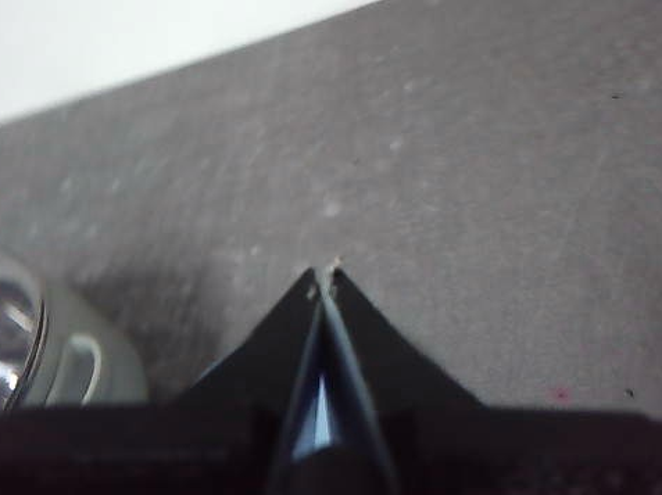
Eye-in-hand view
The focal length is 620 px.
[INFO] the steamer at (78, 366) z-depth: 38 centimeters.
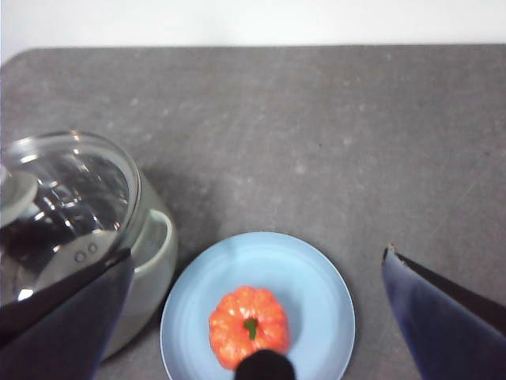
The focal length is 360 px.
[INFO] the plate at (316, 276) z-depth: 40 centimeters.
